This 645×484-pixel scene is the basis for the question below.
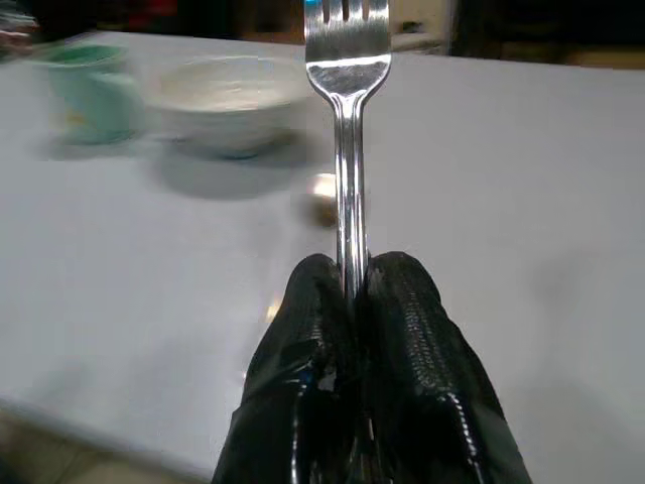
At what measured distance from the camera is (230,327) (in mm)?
217

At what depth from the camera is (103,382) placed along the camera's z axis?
0.191 m

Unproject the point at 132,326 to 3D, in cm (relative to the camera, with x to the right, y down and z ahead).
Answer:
(-10.1, 4.7, 21.6)

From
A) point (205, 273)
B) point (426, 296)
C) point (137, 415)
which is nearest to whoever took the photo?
point (426, 296)

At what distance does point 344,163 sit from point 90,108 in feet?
1.149

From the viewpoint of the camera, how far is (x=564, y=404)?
0.594 feet

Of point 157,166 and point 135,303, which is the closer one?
point 135,303

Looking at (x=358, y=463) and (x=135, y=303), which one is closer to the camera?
(x=358, y=463)

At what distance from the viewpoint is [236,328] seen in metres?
0.216

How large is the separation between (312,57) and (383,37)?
21 mm

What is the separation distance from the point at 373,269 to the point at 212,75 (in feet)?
1.213

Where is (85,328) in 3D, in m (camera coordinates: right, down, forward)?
(-0.126, 0.048, 0.215)

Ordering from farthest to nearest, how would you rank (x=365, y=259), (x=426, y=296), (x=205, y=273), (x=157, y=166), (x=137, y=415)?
(x=157, y=166) → (x=205, y=273) → (x=137, y=415) → (x=365, y=259) → (x=426, y=296)

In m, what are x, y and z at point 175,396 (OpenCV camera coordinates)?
(-0.067, 0.073, 0.185)

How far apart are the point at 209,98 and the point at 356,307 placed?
0.359 metres

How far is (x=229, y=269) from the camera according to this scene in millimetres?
251

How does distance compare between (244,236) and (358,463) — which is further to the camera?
(244,236)

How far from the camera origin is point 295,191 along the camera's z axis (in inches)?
12.58

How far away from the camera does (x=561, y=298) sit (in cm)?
23.1

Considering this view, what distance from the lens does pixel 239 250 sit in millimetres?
264

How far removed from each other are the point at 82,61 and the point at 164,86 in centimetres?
9.8

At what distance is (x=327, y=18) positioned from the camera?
12.2cm

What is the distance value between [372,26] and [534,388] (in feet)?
0.556
